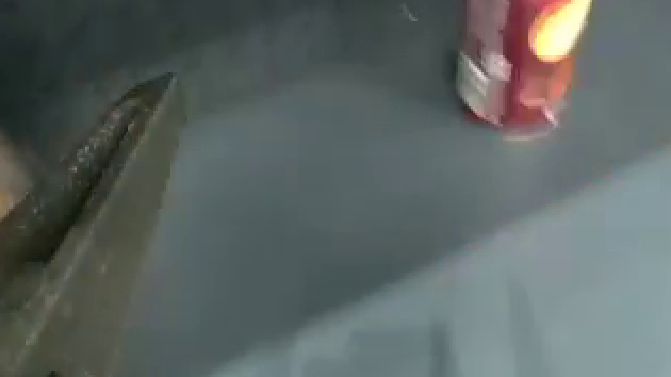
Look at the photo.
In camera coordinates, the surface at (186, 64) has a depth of 398 millimeters.
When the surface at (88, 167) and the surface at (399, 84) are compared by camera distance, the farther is the surface at (399, 84).
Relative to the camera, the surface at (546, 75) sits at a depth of 352 millimeters.
